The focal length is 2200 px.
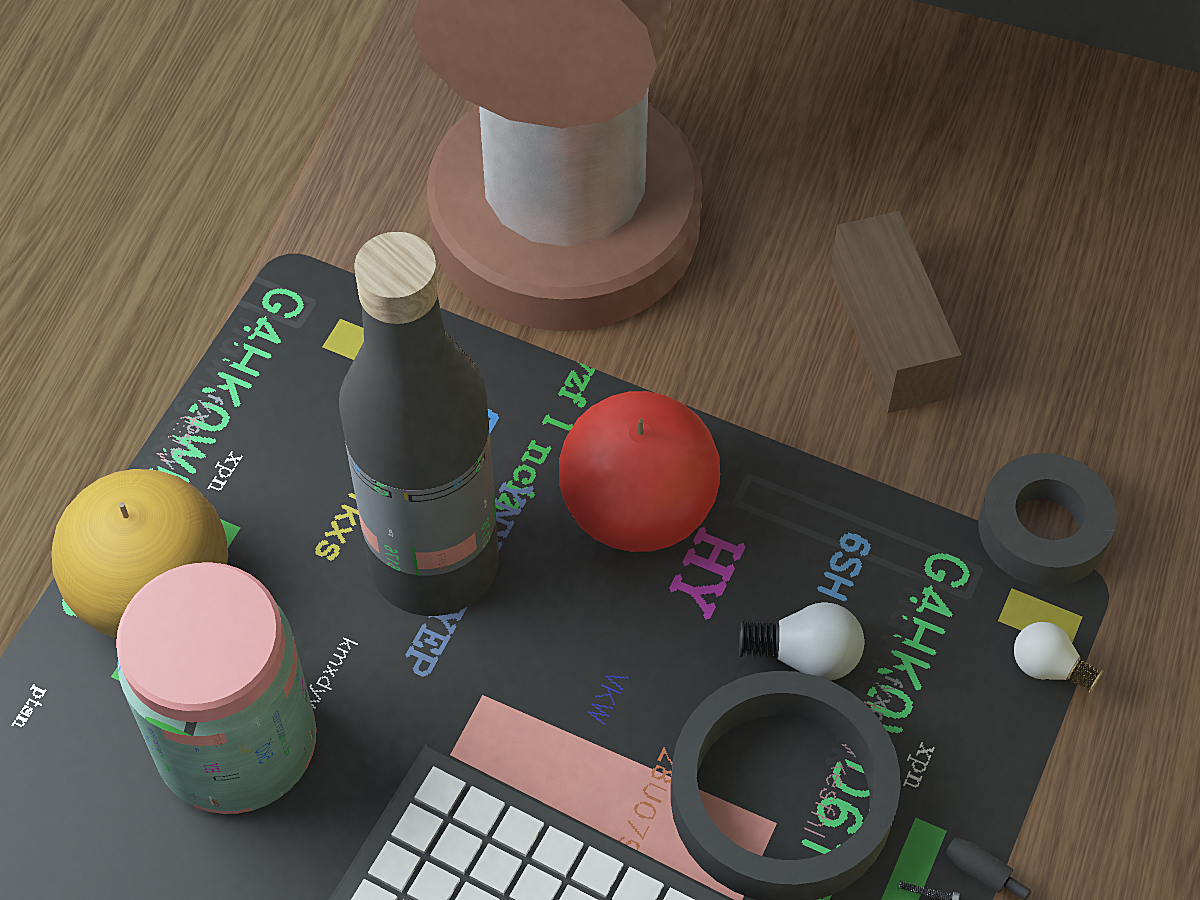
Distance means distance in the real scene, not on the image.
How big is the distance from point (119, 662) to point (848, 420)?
37.2cm

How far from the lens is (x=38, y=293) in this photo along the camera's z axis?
2.05 meters

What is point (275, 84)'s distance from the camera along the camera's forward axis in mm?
2182

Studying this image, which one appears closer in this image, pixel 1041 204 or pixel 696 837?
pixel 696 837

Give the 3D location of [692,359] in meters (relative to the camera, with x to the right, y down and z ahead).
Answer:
(0.045, -0.044, 1.068)

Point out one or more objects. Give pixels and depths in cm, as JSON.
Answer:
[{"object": "bolt", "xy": [928, 892], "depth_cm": 92.5}, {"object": "bulb", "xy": [1052, 656], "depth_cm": 96.1}]

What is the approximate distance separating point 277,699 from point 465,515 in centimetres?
11.4

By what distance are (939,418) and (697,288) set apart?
137mm

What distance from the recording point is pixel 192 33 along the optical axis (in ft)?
7.27

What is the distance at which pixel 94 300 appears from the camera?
2.05 m

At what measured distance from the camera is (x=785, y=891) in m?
0.91

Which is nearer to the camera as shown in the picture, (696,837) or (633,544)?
(696,837)

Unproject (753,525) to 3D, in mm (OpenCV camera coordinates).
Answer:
(71, 35, 1020)

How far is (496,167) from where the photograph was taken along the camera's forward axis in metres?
1.03

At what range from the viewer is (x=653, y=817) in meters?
0.95

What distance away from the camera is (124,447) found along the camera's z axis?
1.97m

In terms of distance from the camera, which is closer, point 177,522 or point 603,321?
point 177,522

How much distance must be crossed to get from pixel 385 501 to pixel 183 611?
0.312 feet
